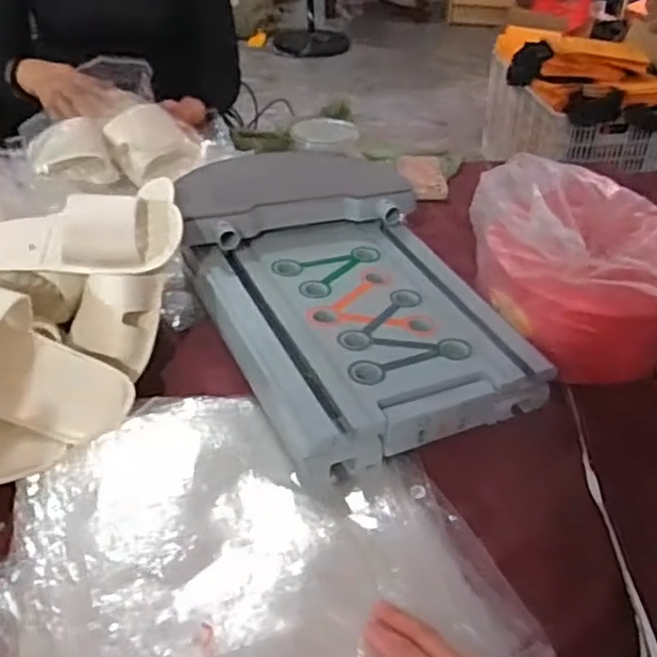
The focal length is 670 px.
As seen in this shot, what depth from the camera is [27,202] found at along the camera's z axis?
101.7 cm

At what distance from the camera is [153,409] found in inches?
28.67

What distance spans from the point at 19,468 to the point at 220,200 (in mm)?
485

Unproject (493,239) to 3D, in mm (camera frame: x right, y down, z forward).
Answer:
(211, -111, 836)

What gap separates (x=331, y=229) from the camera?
96.9cm

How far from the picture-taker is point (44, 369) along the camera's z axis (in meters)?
0.736

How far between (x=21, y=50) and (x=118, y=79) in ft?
1.012

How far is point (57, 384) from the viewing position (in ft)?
2.400

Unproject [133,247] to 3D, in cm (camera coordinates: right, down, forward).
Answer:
(-20.9, -8.6, 78.1)

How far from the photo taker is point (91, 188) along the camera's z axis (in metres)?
1.016

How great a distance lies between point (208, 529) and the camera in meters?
0.585

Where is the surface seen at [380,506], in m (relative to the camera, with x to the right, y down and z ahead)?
(0.050, 0.170, 0.626)

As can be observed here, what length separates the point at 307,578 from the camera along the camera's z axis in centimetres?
55.1

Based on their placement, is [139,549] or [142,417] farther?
[142,417]

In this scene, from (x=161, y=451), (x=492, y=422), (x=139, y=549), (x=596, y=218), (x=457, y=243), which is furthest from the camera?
(x=457, y=243)

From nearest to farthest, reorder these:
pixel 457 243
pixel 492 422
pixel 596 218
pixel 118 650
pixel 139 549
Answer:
1. pixel 118 650
2. pixel 139 549
3. pixel 492 422
4. pixel 596 218
5. pixel 457 243

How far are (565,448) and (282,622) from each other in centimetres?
36.0

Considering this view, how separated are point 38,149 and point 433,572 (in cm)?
92.1

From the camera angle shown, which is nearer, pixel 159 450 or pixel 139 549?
pixel 139 549

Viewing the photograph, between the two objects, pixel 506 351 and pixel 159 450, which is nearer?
pixel 159 450

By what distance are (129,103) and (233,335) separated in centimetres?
63.2

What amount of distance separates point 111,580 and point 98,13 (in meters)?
1.211

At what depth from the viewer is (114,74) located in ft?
4.156
